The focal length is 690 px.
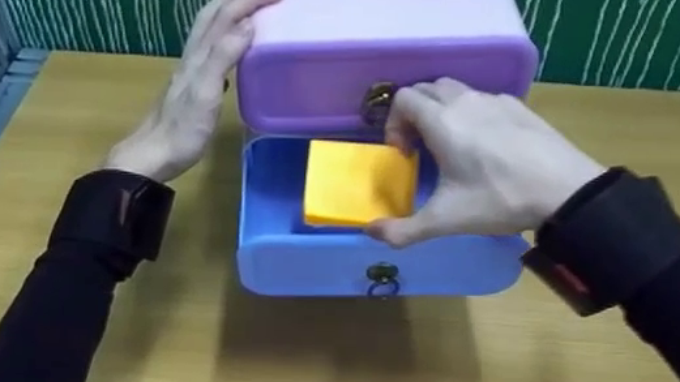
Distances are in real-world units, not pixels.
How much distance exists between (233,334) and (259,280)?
0.109 metres

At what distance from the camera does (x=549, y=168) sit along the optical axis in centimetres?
39.3

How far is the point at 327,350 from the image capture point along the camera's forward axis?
54.5 centimetres

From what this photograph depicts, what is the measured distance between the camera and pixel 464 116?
1.327 ft

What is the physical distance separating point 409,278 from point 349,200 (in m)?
0.072

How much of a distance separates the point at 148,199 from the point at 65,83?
0.421m

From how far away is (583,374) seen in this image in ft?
1.771

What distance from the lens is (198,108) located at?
0.442 meters

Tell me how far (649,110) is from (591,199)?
42.3 centimetres

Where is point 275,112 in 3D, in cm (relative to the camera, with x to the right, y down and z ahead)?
(-4.5, -5.4, 48.6)

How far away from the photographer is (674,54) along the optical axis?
2.686ft

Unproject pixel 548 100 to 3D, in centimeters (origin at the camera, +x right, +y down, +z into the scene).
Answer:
(21.9, -9.3, 76.9)

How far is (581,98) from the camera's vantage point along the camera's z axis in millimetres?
765

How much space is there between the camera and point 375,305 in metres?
0.578

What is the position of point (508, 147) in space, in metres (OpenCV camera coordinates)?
(0.092, -0.023, 0.396)

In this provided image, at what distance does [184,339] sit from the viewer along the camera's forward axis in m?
0.545
